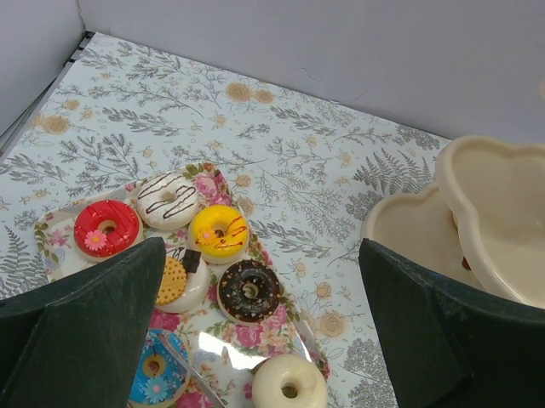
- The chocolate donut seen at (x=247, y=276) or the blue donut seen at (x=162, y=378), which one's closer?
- the blue donut
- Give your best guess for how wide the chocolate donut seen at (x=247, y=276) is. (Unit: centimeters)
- around 6.5 cm
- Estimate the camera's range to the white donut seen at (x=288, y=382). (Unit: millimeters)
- around 310 mm
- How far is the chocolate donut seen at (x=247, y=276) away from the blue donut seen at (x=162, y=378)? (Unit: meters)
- around 0.122 m
